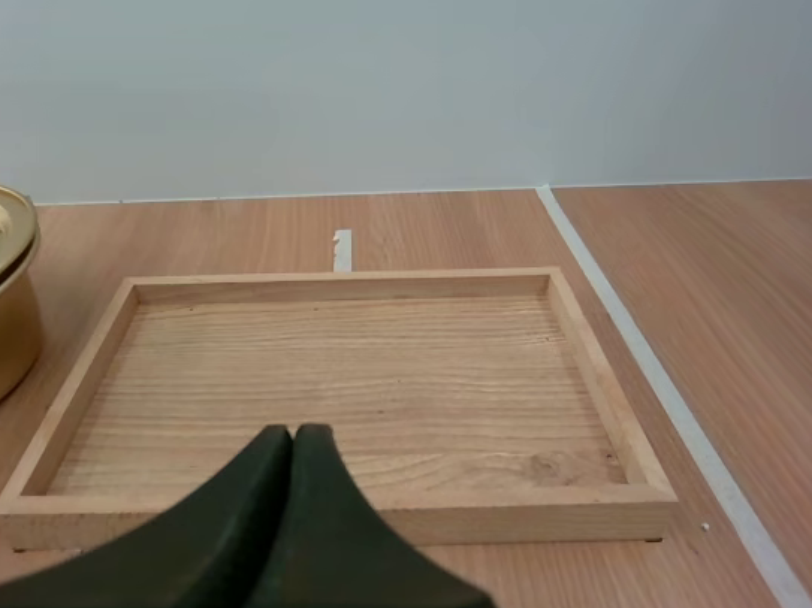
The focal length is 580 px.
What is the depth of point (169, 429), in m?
0.268
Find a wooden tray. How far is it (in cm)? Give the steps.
Pixel: (465, 387)
Edge pixels: (46, 416), (627, 403)
Span in the image = √((627 - 46)² + (416 - 403)²) = 581 px
Actual span ≈ 26.1 cm
Depth = focal length · actual span / span in the image = 580 · 26.1 / 581 = 26.1 cm
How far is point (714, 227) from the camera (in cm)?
41.5
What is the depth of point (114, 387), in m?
0.292
